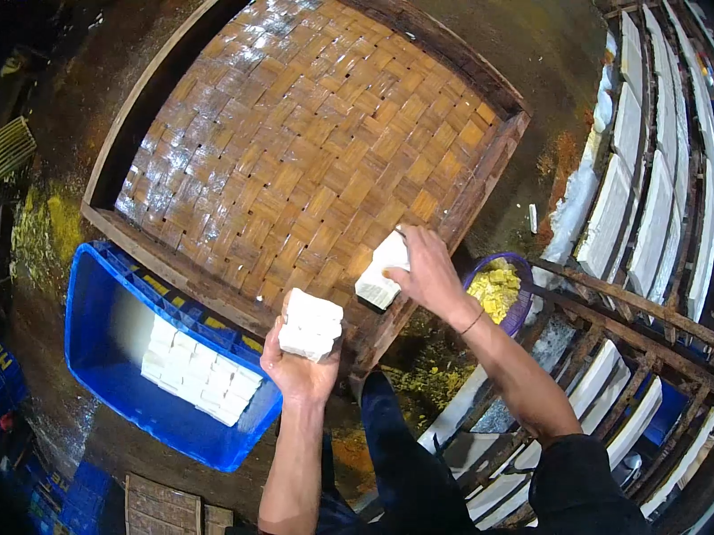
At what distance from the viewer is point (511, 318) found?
0.97 meters

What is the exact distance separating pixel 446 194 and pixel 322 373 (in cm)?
34.6

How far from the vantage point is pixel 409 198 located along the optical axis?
0.43 meters

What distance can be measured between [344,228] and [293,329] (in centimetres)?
18.7

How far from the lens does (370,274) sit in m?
0.44

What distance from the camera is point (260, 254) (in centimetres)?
41.3

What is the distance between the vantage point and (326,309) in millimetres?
313

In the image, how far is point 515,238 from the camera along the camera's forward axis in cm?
101.8

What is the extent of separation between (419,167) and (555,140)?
107.1 cm

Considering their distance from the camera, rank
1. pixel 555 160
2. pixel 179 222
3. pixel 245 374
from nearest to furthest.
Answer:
pixel 179 222
pixel 245 374
pixel 555 160

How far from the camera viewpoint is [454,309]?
31.7 centimetres

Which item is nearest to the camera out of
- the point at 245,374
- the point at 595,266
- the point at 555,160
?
the point at 245,374

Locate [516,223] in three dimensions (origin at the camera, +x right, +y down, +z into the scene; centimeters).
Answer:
(66.5, -18.7, 100.5)

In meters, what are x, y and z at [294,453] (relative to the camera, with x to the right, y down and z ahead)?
(-0.081, 0.229, 0.278)

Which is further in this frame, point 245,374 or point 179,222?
point 245,374

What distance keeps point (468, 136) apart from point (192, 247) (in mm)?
510

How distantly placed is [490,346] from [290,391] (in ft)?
0.82

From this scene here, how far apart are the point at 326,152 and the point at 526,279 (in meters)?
0.91

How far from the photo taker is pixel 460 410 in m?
1.21

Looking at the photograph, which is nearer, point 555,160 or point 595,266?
point 595,266

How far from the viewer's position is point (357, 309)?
1.535ft

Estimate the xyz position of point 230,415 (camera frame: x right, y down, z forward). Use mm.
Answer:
(-330, 375, 579)
